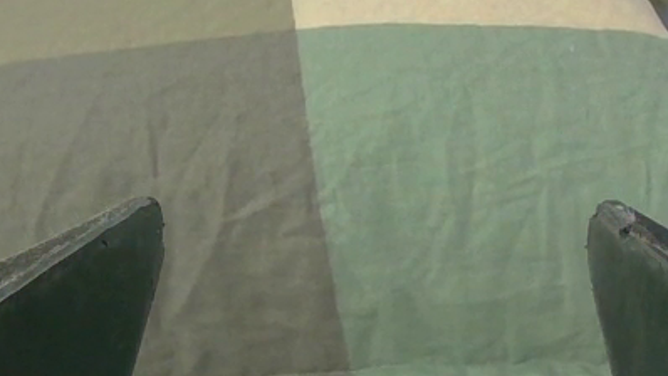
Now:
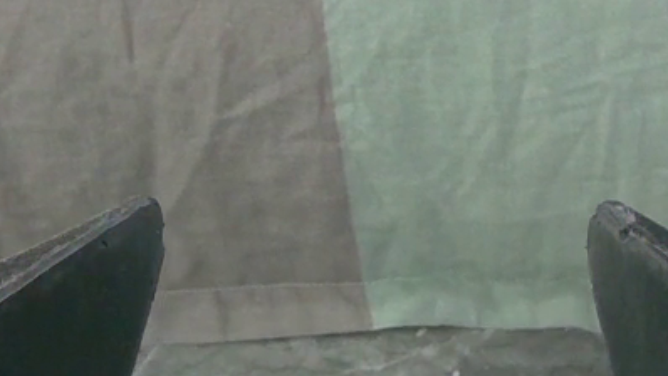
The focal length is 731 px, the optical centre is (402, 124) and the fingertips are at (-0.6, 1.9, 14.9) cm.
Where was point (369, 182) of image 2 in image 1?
[350, 271]
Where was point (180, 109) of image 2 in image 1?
[194, 215]
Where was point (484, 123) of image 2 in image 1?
[443, 215]
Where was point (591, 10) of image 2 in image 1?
[524, 121]
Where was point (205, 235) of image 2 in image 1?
[212, 326]
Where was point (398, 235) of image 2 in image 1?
[379, 321]
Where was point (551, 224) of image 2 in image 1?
[510, 303]
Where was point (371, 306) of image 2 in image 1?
out of view
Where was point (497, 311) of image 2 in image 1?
out of view
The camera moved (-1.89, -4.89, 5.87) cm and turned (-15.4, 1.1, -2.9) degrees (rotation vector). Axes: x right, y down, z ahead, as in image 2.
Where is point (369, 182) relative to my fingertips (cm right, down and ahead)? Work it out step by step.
Same point in image 1: (350, 271)
Lens distortion: small
Without the rotation = (350, 271) rotated by (15.4, -1.1, 2.9) degrees = (334, 70)
Disparity in y = 70 − 182 = -112 px
Pixels from centre = 70 − 124 = -54 px
Depth = (focal length × move down − pixels from centre × move ahead) / disparity = (731 × (-4.89) − (-54) × 5.87) / (-112) = (-3574.59 − (-316.98)) / (-112) = -3257.61 / (-112) = 29.1 cm
Right of the camera = (x − centre x) × depth / focal length = (369 − 402) × 29.1 / 731 = -1.3 cm
Down from the camera = (y − centre y) × depth / focal length = (182 − 124) × 29.1 / 731 = 2.3 cm
From the fingertips = (right, down, depth) − fingertips = (-1.3, 2.3, 29.1) − (-0.6, 1.9, 14.9) = (-0.7, 0.4, 14.2) cm
If I closed now, would that point be between the fingertips? no
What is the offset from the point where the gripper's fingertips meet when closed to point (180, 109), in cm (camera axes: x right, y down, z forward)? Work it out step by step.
Same point in image 1: (194, 215)
Lens distortion: small
Without the rotation = (194, 215) rotated by (15.4, -1.1, 2.9) degrees = (178, 6)
Disparity in y = 6 − 109 = -103 px
Pixels from centre = 6 − 124 = -118 px
Depth = (focal length × move down − pixels from centre × move ahead) / disparity = (731 × (-4.89) − (-118) × 5.87) / (-103) = (-3574.59 − (-692.66)) / (-103) = -2881.93 / (-103) = 28.0 cm
Right of the camera = (x − centre x) × depth / focal length = (180 − 402) × 28.0 / 731 = -8.5 cm
Down from the camera = (y − centre y) × depth / focal length = (109 − 124) × 28.0 / 731 = -0.6 cm
From the fingertips = (right, down, depth) − fingertips = (-8.5, -0.6, 28.0) − (-0.6, 1.9, 14.9) = (-7.9, -2.5, 13.1) cm
If I closed now, would that point be between the fingertips? no
